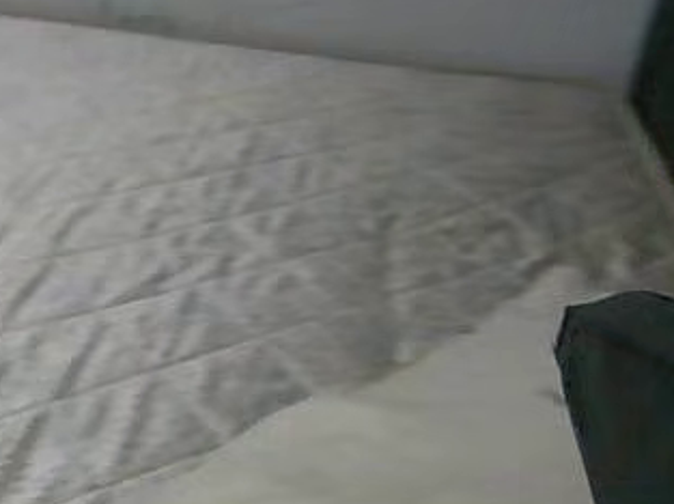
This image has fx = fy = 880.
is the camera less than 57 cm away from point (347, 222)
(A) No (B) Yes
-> (A) No
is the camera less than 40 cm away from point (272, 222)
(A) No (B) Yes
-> (A) No
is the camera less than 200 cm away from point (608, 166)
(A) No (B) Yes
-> (B) Yes
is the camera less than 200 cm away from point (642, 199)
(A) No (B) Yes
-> (B) Yes
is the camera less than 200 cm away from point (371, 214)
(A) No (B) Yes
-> (B) Yes
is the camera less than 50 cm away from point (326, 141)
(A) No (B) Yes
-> (A) No
